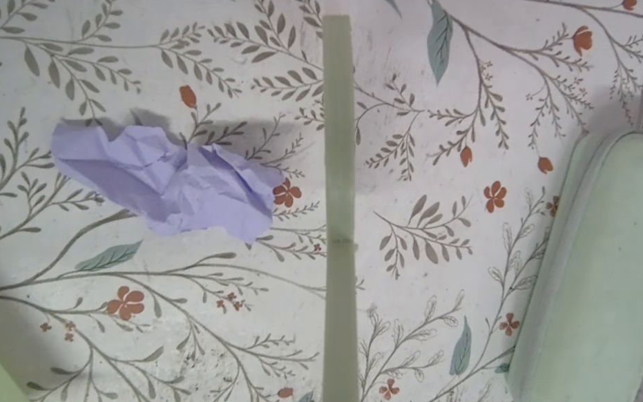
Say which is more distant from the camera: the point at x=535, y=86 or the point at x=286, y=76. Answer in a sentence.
From the camera's viewpoint, the farther of the point at x=535, y=86 and the point at x=286, y=76 is the point at x=535, y=86.
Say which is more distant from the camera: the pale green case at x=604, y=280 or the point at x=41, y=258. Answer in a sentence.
From the camera's viewpoint, the farther of the pale green case at x=604, y=280 and the point at x=41, y=258 is the pale green case at x=604, y=280.
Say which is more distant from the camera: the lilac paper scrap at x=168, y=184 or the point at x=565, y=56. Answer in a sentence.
From the camera's viewpoint, the farther of the lilac paper scrap at x=168, y=184 and the point at x=565, y=56 is the point at x=565, y=56.
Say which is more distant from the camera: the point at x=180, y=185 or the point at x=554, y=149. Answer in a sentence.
From the camera's viewpoint, the farther of the point at x=180, y=185 and the point at x=554, y=149 is the point at x=554, y=149.
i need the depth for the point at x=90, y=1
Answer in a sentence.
The range from the camera to the point at x=90, y=1 is 205 mm.
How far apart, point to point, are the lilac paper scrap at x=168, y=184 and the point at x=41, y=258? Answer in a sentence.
Measured in 3D, the distance from the lilac paper scrap at x=168, y=184 to the point at x=41, y=258 is 62 mm.
